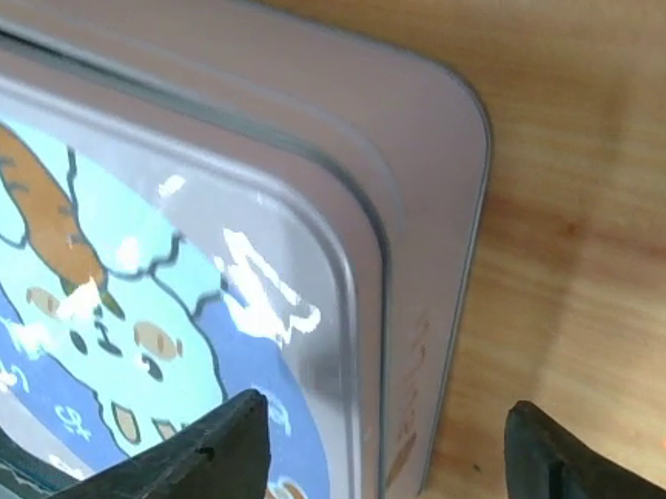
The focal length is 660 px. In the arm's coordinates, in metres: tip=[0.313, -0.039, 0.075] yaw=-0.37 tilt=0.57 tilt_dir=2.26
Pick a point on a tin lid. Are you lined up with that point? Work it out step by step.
Tin lid: at (147, 254)
Spot straight below the gripper: (494, 282)
Gap right in the picture: about -0.060 m
Gap up in the picture: about 0.027 m
Picture right, in the arm's axes = (cos(yaw), sin(yaw)) = (cos(-0.37), sin(-0.37)) = (0.932, -0.362)
Picture up, in the arm's axes = (-sin(yaw), cos(yaw)) = (0.362, 0.932)
Move = gap right * picture right + gap up * picture up = -0.060 * (0.932, -0.362) + 0.027 * (0.362, 0.932) = (-0.046, 0.047) m
Target = tip + move = (0.313, -0.039) + (-0.046, 0.047) = (0.267, 0.008) m
Distance to move = sqrt((-0.046)^2 + 0.047^2) = 0.066 m
Lined up (within 0.02 m)? 0.066 >= 0.02, so no
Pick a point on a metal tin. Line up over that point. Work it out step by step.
Metal tin: at (179, 170)
Spot straight below the gripper: (494, 282)
Gap right in the picture: about -0.040 m
Gap up in the picture: about 0.052 m
Picture right, in the arm's axes = (cos(yaw), sin(yaw)) = (cos(-0.37), sin(-0.37)) = (0.932, -0.362)
Picture up, in the arm's axes = (-sin(yaw), cos(yaw)) = (0.362, 0.932)
Move = gap right * picture right + gap up * picture up = -0.040 * (0.932, -0.362) + 0.052 * (0.362, 0.932) = (-0.018, 0.063) m
Target = tip + move = (0.313, -0.039) + (-0.018, 0.063) = (0.295, 0.024) m
Distance to move = sqrt((-0.018)^2 + 0.063^2) = 0.066 m
Lined up before moving (within 0.02 m)? 0.066 >= 0.02, so no
